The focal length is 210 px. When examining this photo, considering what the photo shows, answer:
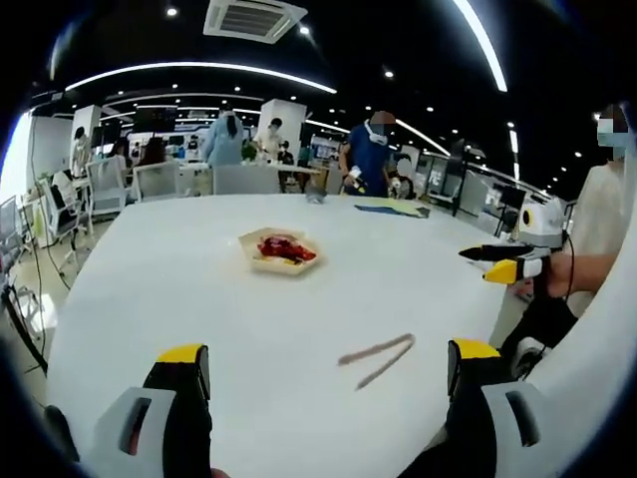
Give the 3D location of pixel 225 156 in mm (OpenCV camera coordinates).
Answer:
(-1064, -953, 2131)

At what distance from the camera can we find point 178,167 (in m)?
1.398

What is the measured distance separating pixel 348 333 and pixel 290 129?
600.6cm

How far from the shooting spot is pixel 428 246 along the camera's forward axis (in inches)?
29.95

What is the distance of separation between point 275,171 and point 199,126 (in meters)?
6.190

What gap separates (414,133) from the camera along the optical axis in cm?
511.0

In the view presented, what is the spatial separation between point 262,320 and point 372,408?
209 millimetres

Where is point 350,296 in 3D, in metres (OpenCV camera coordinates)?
(0.063, 0.115, 0.406)

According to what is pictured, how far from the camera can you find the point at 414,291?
44.9 cm

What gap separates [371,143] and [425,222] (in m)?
0.793

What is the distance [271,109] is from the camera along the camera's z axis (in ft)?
16.306

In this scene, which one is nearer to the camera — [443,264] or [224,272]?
[224,272]

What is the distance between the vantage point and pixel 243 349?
25.0 cm

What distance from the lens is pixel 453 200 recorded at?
6.138 ft

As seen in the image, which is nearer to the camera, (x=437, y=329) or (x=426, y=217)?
(x=437, y=329)

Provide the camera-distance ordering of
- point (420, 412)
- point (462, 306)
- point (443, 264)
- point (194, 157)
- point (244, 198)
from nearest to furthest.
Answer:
point (420, 412), point (462, 306), point (443, 264), point (244, 198), point (194, 157)

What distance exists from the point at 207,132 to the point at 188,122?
509.6cm

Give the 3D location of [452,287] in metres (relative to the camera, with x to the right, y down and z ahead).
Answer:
(0.366, 0.131, 0.485)

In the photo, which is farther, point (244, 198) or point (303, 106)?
point (303, 106)

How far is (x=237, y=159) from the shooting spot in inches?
89.59

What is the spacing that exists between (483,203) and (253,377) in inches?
258.98

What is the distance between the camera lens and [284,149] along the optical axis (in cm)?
437.6

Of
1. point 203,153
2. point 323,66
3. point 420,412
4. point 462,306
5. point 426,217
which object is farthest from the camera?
point 323,66
